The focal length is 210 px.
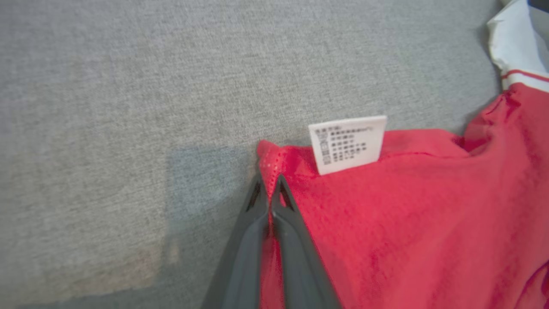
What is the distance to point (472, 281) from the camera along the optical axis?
11.6 cm

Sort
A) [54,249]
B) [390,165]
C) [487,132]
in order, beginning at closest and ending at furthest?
[54,249]
[390,165]
[487,132]

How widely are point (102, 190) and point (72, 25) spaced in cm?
8.0

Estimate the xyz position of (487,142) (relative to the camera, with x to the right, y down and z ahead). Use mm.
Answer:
(141, -6, 134)

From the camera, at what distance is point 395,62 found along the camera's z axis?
139mm

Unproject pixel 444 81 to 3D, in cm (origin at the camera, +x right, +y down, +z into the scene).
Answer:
(12.4, -5.0, 14.9)

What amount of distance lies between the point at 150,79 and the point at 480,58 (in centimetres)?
24.7

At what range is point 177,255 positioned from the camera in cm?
8.7

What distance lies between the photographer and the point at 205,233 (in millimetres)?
91

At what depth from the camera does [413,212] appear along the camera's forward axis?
0.112 m

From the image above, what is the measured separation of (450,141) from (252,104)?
0.125m

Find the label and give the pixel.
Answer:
[347, 143]

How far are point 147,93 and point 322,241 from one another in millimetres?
106

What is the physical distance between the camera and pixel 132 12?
0.103 metres

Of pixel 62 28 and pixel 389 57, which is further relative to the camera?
pixel 389 57

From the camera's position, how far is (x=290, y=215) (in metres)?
0.075

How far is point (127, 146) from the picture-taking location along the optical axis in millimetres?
90

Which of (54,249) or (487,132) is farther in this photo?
(487,132)
